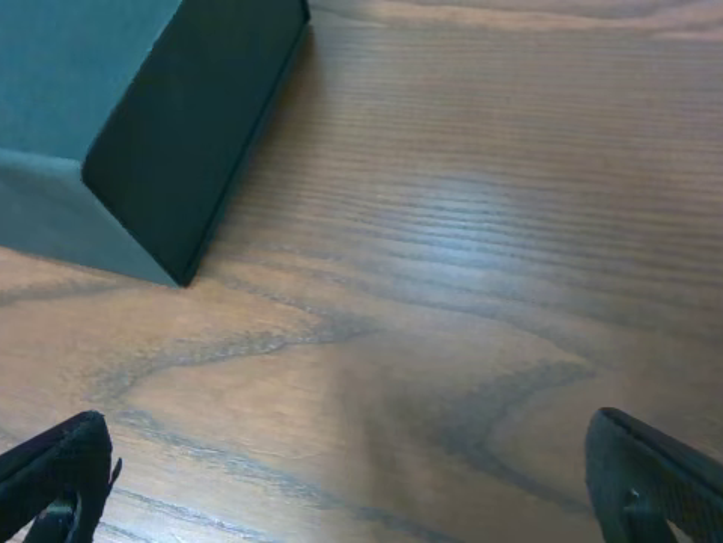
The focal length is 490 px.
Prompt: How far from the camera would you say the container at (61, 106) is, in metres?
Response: 0.152

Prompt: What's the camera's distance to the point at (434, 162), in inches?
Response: 9.0

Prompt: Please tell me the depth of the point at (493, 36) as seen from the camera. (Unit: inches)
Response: 10.4

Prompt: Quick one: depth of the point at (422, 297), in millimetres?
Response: 198

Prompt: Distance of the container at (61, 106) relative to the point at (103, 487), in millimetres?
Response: 122

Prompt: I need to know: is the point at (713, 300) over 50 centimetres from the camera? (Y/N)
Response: N.

